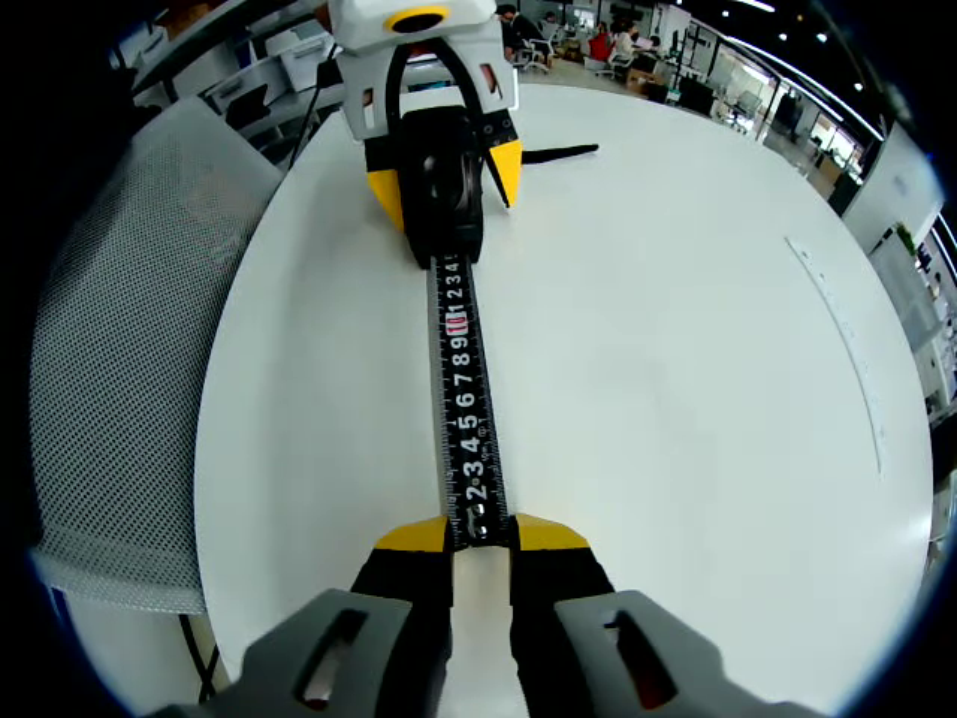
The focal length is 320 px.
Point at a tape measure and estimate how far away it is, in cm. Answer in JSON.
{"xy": [476, 507], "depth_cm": 11.6}
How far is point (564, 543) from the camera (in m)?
0.08
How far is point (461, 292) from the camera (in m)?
0.16
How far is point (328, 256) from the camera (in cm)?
19.7
